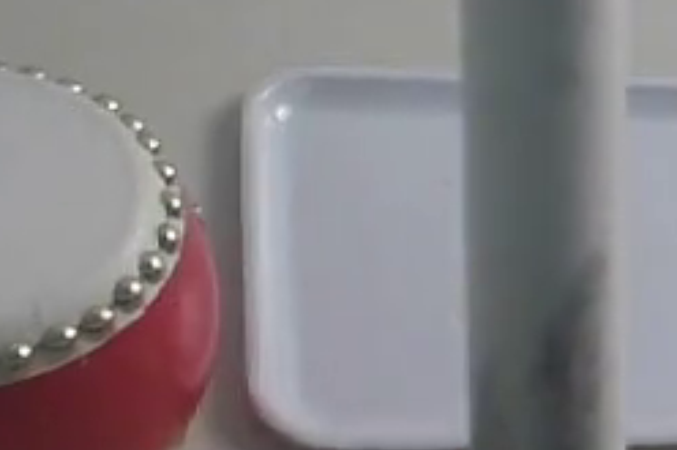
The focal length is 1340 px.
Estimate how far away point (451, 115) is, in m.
0.565
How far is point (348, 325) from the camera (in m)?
0.489
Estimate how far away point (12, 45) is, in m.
0.549
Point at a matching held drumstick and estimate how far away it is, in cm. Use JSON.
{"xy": [544, 312], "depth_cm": 10.4}
